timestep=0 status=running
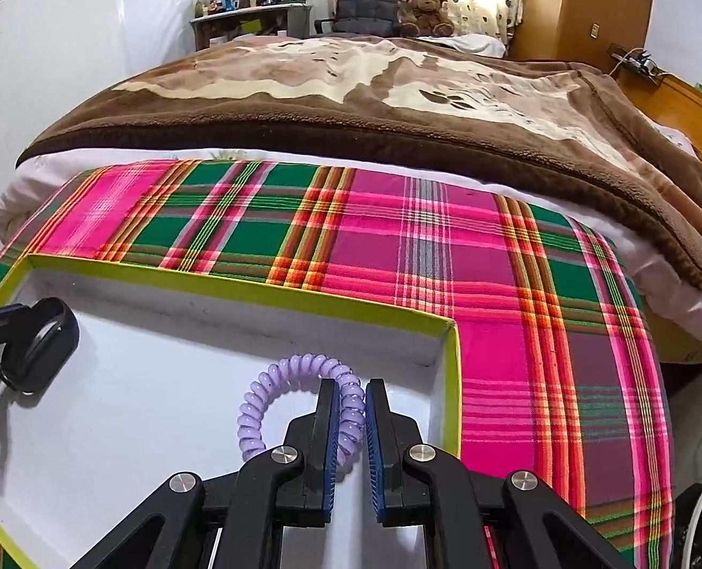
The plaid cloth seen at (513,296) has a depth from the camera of 6.8 inches.
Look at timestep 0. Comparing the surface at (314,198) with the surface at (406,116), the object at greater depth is the surface at (406,116).
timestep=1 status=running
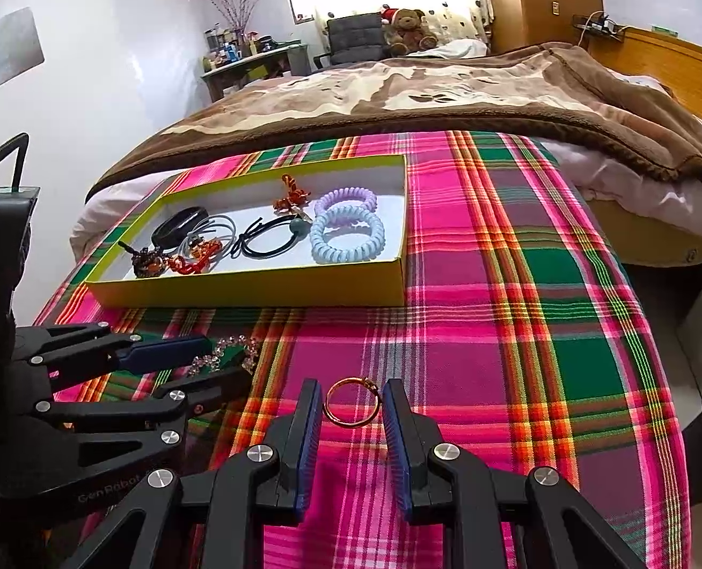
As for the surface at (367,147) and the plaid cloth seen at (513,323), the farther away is the surface at (367,147).
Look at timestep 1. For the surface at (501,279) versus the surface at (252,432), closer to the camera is the surface at (252,432).
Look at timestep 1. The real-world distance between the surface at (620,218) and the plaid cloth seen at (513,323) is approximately 21.6 inches.
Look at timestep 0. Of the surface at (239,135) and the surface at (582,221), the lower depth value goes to the surface at (582,221).
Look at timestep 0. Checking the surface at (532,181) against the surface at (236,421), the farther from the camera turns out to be the surface at (532,181).
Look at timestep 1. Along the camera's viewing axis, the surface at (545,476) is 2.3 inches out.
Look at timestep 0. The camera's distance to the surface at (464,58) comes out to 46.0 inches.
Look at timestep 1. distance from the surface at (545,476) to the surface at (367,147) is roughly 15.3 inches
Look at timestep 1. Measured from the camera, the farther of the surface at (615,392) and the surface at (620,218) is the surface at (620,218).
